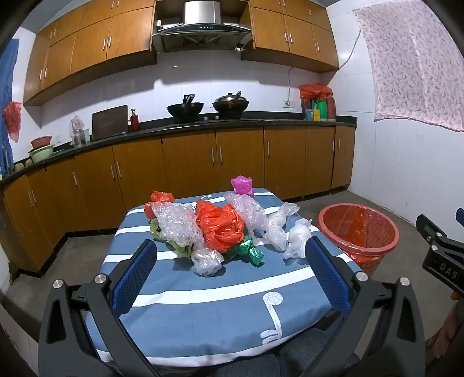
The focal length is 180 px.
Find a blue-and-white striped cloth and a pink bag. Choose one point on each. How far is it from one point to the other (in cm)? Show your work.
Blue-and-white striped cloth: at (220, 293), depth ≈ 27.4 cm
Pink bag: at (242, 186), depth ≈ 48.1 cm
Offset in the image plane ≈ 19.6 cm
Depth offset = 48.1 − 27.4 = 20.7 cm
Distance = √(offset in the image plane² + depth offset²) = √(19.6² + 20.7²) = 28.5 cm
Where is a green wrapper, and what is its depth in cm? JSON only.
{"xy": [251, 249], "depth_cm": 34.1}
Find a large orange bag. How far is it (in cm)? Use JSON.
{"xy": [220, 225], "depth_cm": 33.9}
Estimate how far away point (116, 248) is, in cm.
38.2
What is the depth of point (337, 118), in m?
1.755
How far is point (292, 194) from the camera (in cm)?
157.9
